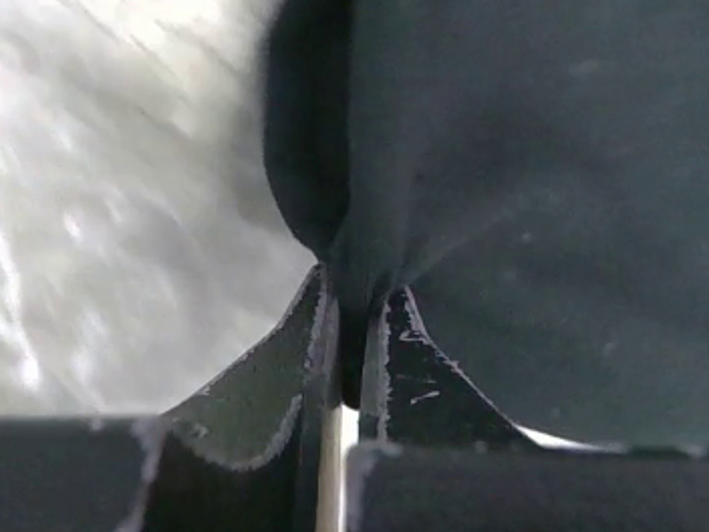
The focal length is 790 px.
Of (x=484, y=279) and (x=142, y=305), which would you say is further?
(x=484, y=279)

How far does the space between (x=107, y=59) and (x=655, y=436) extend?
0.751 feet

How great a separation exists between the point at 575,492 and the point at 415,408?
0.169ft

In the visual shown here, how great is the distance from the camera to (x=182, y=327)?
0.204 meters

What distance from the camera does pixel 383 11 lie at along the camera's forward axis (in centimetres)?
18.8

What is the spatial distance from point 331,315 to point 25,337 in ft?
0.337

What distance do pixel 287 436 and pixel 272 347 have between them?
29 millimetres

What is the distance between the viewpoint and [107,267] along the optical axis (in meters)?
0.189

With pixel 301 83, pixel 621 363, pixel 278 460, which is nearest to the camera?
pixel 278 460

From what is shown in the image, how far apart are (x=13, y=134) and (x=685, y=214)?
209 mm

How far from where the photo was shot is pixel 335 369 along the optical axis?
3.95 inches

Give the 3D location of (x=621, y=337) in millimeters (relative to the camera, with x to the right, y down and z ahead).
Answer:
(91, 24, 267)

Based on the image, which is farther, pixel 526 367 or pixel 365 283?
pixel 526 367

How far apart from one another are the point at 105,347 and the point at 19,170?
0.162 feet

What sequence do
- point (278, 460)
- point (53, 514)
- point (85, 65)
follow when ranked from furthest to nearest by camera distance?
point (85, 65) → point (278, 460) → point (53, 514)

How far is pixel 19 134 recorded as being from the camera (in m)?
0.168

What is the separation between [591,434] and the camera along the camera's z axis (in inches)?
10.80

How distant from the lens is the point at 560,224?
0.782 ft

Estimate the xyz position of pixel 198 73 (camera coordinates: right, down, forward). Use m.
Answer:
(-0.036, -0.044, 0.179)

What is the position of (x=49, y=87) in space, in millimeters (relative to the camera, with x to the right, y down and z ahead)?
(-64, -38, 167)

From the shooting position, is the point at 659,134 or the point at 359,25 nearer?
the point at 359,25

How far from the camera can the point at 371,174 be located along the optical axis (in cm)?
20.0

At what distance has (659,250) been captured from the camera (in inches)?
10.38
